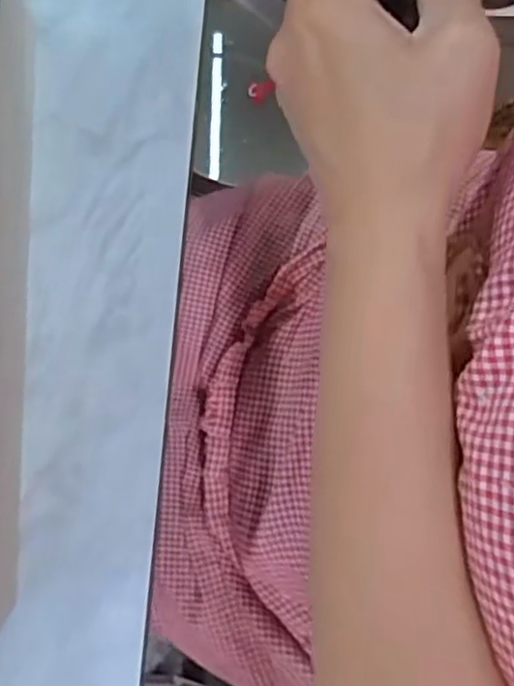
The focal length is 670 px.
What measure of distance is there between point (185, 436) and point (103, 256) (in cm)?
17.9

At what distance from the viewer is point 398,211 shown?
22.9cm

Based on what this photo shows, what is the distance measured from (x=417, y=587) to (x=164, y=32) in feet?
1.058

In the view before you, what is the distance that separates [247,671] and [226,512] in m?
0.099

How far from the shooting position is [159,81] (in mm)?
392

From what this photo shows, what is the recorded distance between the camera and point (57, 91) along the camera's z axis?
0.382 meters

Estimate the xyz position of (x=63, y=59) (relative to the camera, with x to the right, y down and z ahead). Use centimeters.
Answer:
(-12.0, -17.6, 38.1)

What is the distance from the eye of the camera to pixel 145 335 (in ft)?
1.320

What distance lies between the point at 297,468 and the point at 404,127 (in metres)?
0.272

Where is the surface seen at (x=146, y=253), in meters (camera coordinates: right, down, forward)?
(-0.068, -0.056, 0.398)

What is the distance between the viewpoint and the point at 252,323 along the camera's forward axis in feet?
1.545

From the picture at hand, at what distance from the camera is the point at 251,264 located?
0.474 metres

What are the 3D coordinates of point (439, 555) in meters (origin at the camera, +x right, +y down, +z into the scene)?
(0.055, 0.063, 0.238)

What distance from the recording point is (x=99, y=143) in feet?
1.283

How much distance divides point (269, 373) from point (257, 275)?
0.067 m

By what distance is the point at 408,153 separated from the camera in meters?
0.226

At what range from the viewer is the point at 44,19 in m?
0.377
